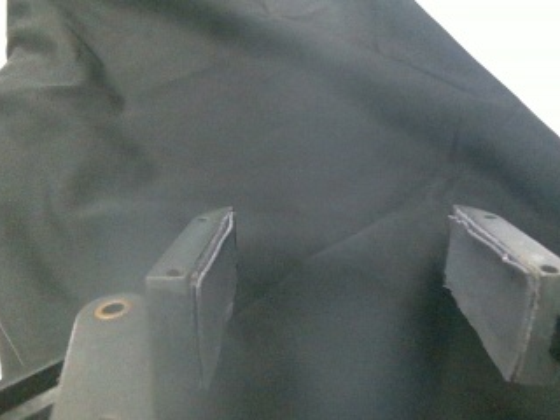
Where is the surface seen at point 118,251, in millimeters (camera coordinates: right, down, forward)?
(-56, 14, 137)

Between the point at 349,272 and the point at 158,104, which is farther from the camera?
the point at 158,104

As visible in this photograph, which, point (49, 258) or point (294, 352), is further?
point (49, 258)

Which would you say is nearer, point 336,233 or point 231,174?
point 336,233

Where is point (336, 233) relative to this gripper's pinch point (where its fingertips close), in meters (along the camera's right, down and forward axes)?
(0.001, 0.001, 0.008)

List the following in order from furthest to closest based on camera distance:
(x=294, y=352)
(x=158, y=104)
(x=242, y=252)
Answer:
(x=158, y=104)
(x=242, y=252)
(x=294, y=352)

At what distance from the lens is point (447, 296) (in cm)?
10.1

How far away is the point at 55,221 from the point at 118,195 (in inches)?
1.01

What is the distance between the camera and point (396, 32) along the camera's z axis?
0.161 meters

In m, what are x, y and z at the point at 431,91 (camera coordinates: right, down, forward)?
(0.058, -0.045, 0.141)

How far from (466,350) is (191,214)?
9.9 cm

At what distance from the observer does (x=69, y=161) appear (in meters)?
0.171

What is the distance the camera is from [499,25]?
0.157 metres

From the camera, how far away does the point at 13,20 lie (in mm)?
225

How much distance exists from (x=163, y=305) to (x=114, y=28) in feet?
0.632

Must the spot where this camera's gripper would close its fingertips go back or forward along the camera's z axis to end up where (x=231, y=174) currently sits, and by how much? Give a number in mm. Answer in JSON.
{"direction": "forward", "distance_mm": 36}

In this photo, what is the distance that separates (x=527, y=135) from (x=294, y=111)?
8.6 centimetres

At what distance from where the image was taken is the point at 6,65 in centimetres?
21.2

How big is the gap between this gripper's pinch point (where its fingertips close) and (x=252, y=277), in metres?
0.030

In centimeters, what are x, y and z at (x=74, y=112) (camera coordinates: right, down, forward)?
(-9.5, -4.5, 18.4)

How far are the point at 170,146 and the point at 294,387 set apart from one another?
0.111 m

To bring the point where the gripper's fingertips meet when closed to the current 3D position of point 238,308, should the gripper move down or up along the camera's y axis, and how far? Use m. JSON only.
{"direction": "down", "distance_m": 0.024}

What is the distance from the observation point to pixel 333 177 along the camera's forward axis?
133mm

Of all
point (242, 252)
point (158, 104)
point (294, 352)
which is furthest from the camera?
point (158, 104)

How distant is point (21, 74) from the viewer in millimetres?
202

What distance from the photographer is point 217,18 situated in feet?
0.623
